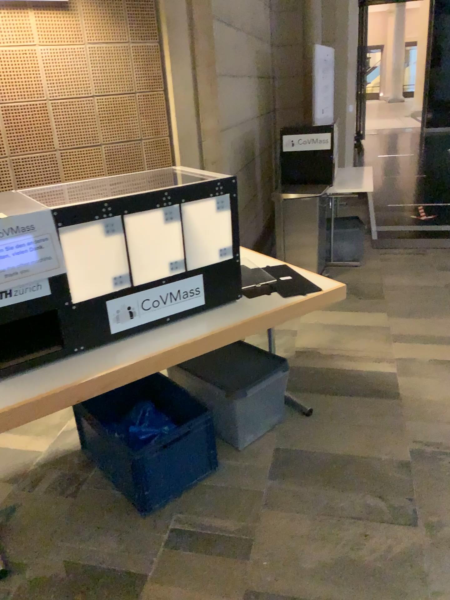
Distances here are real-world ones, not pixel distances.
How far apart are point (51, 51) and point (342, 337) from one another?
7.70 ft

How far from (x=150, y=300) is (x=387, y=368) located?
1.66 m

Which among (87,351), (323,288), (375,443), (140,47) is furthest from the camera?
(140,47)

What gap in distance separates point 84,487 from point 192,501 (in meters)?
0.50

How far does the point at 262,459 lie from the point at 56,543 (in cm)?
91

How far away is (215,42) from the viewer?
4.03m

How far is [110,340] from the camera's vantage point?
181 cm

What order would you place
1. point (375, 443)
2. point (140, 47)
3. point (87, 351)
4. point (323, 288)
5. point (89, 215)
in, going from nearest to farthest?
point (89, 215)
point (87, 351)
point (323, 288)
point (375, 443)
point (140, 47)

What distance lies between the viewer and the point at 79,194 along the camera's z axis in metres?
1.82

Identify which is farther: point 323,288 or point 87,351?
point 323,288

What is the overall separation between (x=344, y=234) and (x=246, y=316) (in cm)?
300

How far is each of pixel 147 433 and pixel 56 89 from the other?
5.88ft

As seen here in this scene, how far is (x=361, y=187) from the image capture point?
4617 mm

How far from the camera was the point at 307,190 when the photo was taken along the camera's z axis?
14.3 ft

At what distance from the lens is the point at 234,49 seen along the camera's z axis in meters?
4.31

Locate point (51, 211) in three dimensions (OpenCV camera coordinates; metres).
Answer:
(-0.54, -0.26, 1.57)

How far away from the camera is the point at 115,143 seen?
2834mm

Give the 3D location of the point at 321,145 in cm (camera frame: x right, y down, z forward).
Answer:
(84, -128, 433)

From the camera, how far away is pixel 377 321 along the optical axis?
3.46 metres

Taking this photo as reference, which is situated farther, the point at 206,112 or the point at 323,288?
the point at 206,112

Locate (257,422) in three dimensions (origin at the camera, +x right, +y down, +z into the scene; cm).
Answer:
(16, 62, 239)

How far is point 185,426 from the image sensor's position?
2.08 metres

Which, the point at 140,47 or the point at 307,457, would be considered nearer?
the point at 307,457
